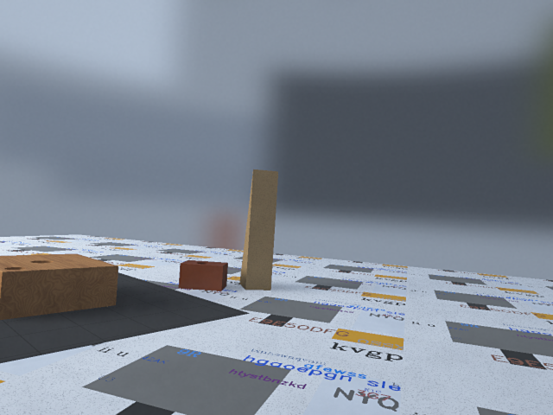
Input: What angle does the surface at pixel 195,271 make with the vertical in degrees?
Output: ~0°
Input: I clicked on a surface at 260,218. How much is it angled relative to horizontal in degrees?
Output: ~90°
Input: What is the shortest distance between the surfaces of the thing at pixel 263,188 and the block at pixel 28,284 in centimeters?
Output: ~21.8 cm
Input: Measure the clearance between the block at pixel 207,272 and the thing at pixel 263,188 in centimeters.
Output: ~2.7 cm
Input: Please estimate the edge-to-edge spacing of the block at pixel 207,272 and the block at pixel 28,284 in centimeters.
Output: ~13.0 cm
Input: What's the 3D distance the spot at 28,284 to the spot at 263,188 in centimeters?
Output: ~36.3 cm
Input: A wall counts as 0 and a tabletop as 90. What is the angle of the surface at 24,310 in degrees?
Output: ~0°
